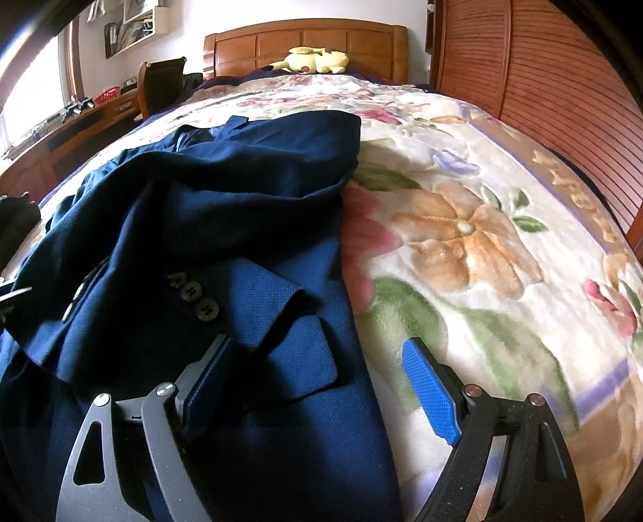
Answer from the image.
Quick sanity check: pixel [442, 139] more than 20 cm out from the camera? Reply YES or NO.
YES
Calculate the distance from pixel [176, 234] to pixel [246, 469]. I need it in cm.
about 12.5 cm
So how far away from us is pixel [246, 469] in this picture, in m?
about 0.071 m
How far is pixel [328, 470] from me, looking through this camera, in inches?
about 2.7 in
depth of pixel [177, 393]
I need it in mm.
about 66 mm
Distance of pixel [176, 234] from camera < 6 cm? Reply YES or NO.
NO
